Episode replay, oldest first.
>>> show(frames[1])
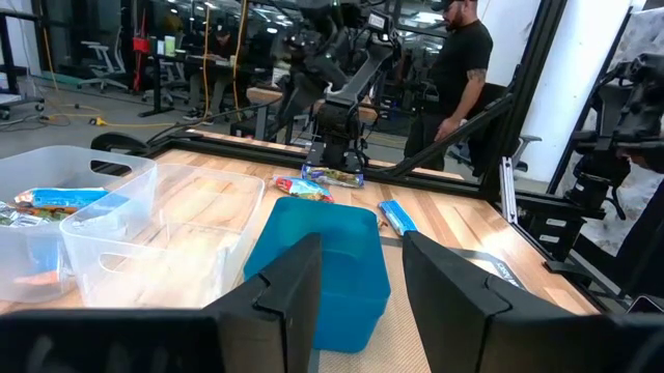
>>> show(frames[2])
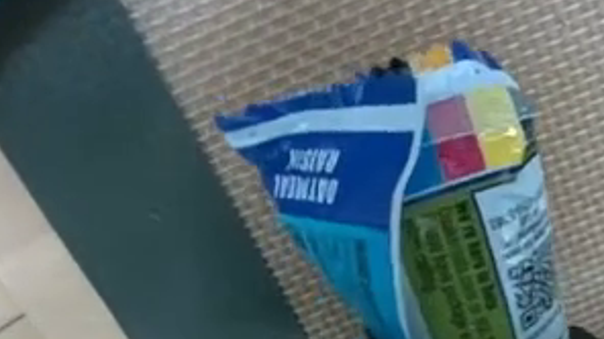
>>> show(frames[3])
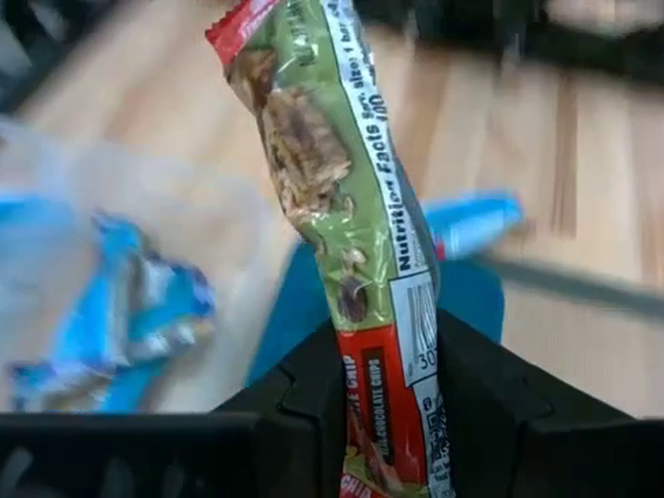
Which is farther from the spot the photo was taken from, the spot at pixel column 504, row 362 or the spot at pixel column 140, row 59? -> The spot at pixel column 140, row 59.
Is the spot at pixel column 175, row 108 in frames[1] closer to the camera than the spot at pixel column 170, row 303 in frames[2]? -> No.
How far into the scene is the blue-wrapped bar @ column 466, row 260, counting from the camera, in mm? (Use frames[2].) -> 77 mm.
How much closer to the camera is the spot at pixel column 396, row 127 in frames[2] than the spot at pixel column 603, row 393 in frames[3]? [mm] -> 214 mm.
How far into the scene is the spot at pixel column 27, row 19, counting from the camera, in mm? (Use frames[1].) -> 3465 mm.
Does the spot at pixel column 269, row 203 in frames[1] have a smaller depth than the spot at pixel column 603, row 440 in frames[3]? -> No.
